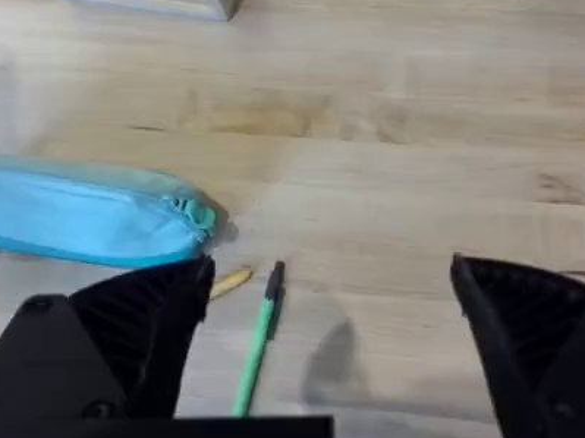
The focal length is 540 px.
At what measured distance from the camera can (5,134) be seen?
53.6 cm

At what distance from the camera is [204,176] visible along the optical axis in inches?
19.38

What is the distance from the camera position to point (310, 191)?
0.473 m

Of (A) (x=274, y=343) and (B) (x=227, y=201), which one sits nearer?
(A) (x=274, y=343)

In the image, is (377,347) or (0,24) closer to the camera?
(377,347)

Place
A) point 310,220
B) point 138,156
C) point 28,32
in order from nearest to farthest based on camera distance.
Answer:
point 310,220 < point 138,156 < point 28,32

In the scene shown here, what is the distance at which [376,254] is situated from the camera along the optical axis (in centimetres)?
44.6

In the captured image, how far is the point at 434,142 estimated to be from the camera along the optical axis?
46.9cm

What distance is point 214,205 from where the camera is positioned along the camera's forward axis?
48.2cm

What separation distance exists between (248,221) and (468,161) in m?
0.199

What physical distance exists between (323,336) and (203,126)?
0.224 meters

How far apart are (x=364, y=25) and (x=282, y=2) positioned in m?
0.088

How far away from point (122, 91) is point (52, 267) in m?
0.179

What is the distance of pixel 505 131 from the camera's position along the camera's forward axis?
462mm

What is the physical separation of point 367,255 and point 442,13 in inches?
9.86

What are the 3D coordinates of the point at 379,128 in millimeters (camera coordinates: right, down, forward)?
(78, -82, 481)

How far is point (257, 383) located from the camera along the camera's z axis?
0.430 meters

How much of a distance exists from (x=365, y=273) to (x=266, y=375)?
0.379 ft

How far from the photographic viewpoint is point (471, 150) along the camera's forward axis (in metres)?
0.461

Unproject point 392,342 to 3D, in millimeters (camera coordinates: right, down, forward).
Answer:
(80, 98, 423)

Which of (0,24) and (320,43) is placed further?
(0,24)

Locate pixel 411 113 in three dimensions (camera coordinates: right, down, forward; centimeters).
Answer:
(10.8, -9.6, 48.1)

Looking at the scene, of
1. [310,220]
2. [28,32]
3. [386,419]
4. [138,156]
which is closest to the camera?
[386,419]
